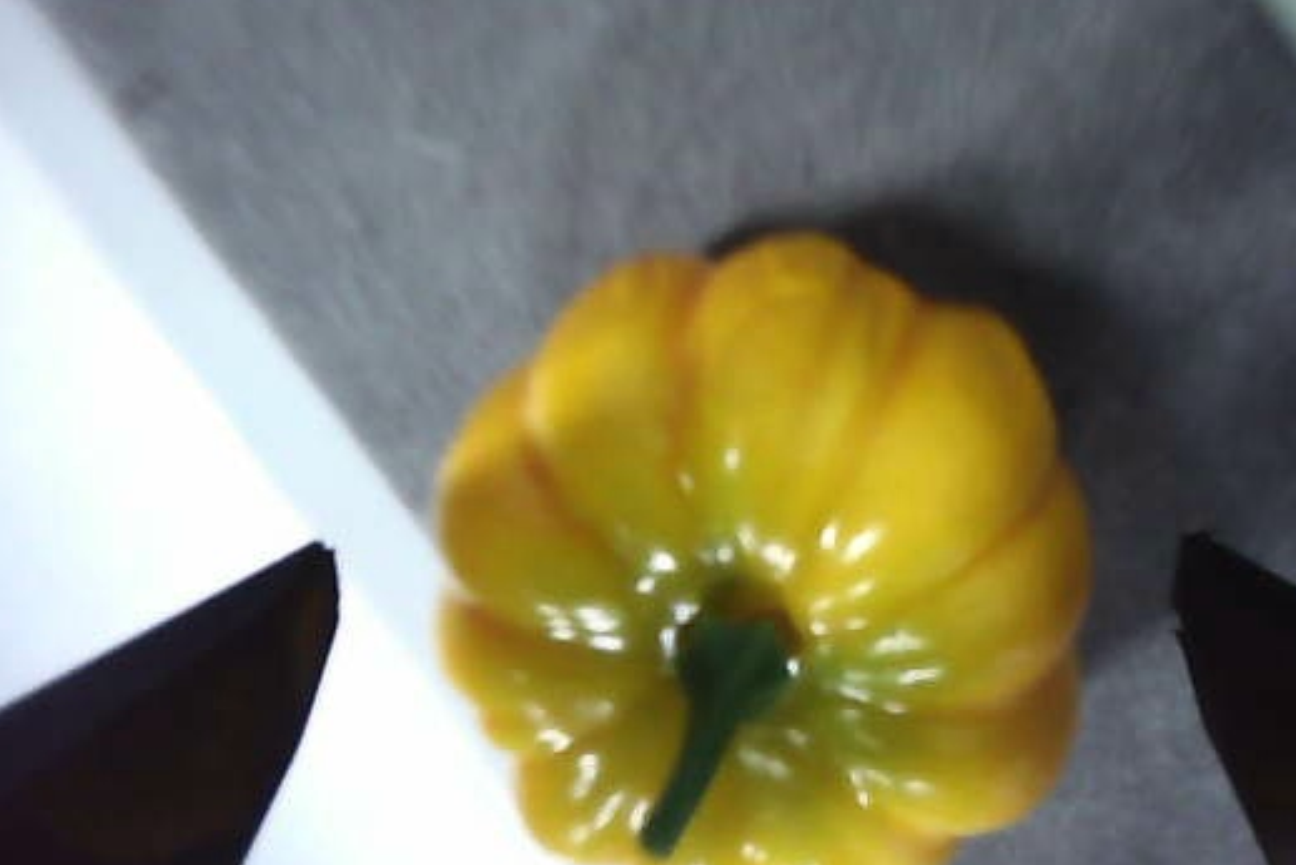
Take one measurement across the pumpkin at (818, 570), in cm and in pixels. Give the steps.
True size ≈ 7.1 cm
Edges: (447, 570), (1089, 570)
Apparent size = 1089 − 447 = 642 px
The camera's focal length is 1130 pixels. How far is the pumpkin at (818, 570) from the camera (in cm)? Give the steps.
Distance from the camera = focal length × true size ÷ apparent size = 1130 × 7.1 ÷ 642 = 12.5 cm
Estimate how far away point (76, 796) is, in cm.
8.3
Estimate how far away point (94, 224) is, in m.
0.190
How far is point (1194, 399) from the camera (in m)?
0.158
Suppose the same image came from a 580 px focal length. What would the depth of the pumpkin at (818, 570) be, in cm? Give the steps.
Distance from the camera = focal length × true size ÷ apparent size = 580 × 7.1 ÷ 642 = 6.4 cm
